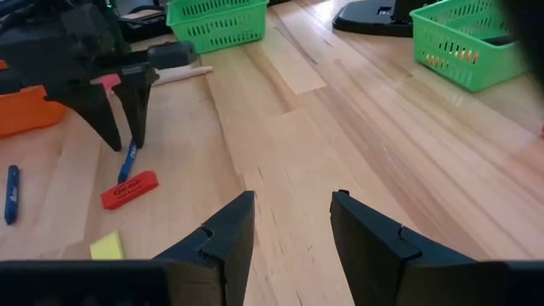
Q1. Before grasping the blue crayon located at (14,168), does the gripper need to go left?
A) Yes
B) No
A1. A

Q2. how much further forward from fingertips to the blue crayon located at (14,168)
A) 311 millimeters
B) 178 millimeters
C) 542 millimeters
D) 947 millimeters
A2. B

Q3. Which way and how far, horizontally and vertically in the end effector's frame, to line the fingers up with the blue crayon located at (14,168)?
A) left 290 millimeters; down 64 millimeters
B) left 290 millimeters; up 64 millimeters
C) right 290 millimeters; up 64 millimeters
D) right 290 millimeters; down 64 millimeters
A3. A

